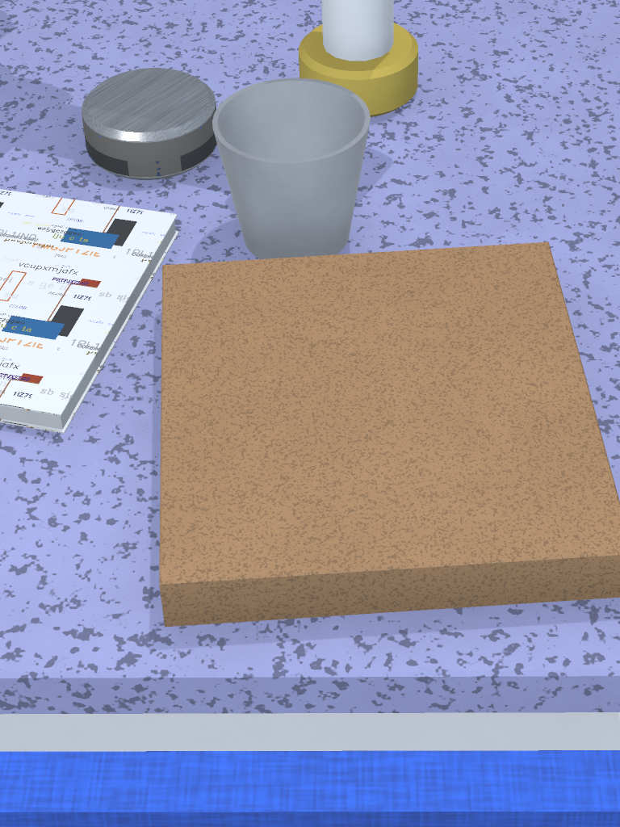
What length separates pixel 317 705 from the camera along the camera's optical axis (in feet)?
2.617

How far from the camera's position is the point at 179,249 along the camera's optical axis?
102.8cm

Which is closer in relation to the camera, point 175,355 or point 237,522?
point 237,522

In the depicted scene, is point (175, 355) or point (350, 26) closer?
point (175, 355)

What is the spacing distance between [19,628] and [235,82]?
0.492 m

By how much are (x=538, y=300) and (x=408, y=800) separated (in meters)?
0.507

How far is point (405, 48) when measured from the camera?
44.39 inches

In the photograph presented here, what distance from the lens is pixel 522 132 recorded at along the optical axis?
1.112 metres

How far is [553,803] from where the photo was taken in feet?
1.509

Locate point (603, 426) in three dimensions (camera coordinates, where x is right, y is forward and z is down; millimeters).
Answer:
(153, 901, 7)

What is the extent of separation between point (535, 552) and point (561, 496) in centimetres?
3.9

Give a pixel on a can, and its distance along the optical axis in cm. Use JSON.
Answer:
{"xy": [149, 123], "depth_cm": 106.8}

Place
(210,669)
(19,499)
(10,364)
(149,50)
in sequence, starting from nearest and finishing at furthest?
(210,669)
(19,499)
(10,364)
(149,50)

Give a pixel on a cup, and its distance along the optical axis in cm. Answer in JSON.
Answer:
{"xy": [293, 190], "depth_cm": 96.4}

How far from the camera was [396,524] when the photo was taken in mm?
809

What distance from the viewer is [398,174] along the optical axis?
42.53 inches

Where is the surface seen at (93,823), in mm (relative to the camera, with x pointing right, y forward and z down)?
(-59, 466, 111)

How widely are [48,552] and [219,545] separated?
0.096 metres

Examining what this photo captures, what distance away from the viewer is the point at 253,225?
3.276 feet
